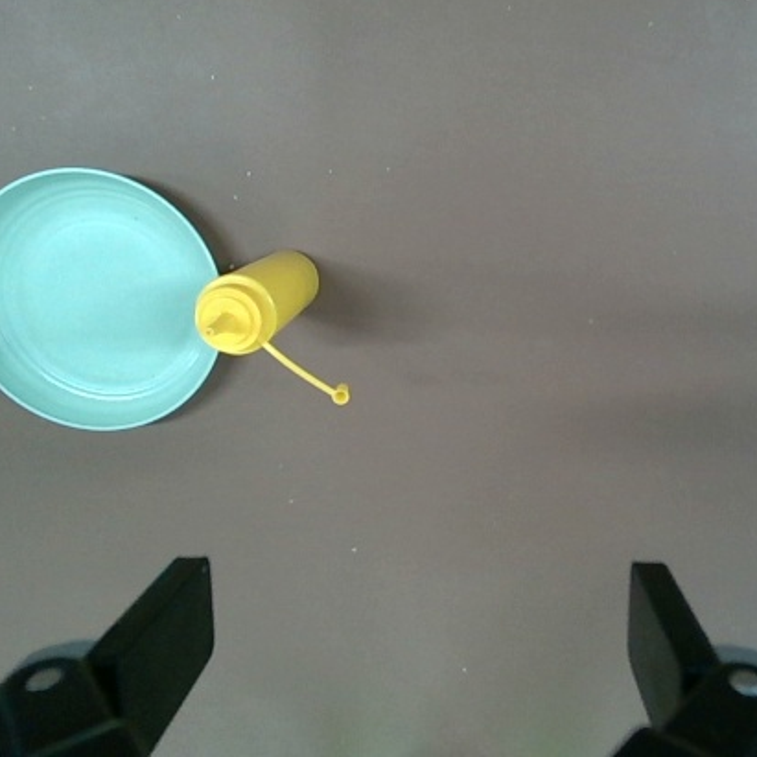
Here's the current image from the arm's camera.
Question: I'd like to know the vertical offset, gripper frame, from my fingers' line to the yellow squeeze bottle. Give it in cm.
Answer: Up by 3.8 cm.

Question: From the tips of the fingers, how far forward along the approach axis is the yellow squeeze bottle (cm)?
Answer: 24.2 cm.

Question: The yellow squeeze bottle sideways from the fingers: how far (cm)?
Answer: Left by 11.7 cm.

